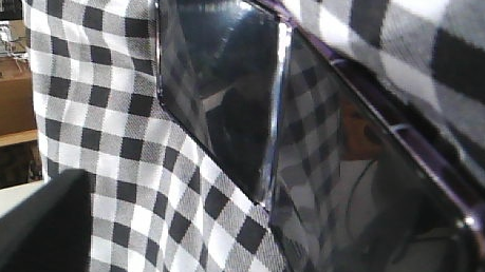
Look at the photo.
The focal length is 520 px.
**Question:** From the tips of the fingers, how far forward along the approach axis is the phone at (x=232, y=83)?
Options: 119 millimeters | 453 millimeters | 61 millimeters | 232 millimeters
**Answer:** 61 millimeters

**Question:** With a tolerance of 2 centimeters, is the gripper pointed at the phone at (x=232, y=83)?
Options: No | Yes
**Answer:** Yes

